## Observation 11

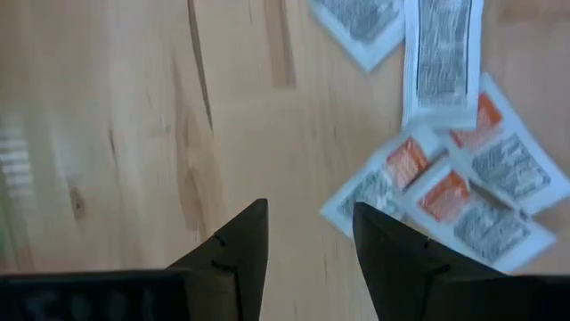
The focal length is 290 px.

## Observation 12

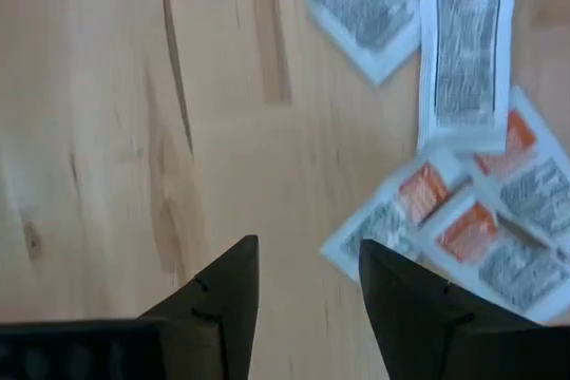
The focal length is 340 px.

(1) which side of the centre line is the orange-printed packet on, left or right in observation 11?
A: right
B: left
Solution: A
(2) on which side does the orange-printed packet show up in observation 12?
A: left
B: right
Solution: B
